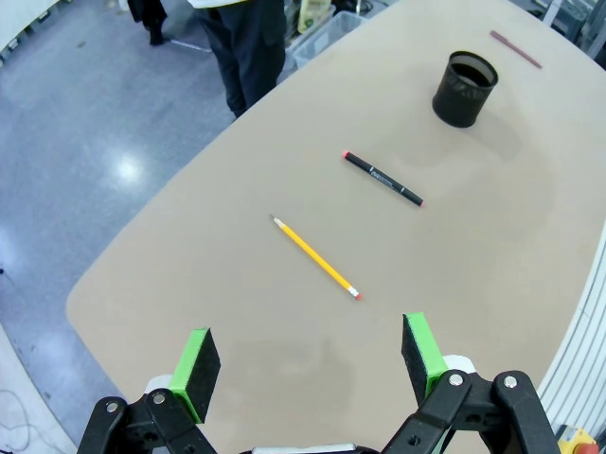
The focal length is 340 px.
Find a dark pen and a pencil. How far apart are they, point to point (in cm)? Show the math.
Dark pen: at (347, 155), depth ≈ 48.3 cm
Pencil: at (282, 226), depth ≈ 45.1 cm
Difference across the image ≈ 13.8 cm
Depth difference = 48.3 - 45.1 = 3.2 cm
Distance = √(difference across the image² + depth difference²) = √(13.8² + 3.2²) = 14.2 cm
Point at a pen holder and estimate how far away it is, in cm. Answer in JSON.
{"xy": [466, 104], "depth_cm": 45.6}
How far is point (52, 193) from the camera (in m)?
1.58
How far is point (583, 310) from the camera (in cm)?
52.3
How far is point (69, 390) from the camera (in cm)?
123.8
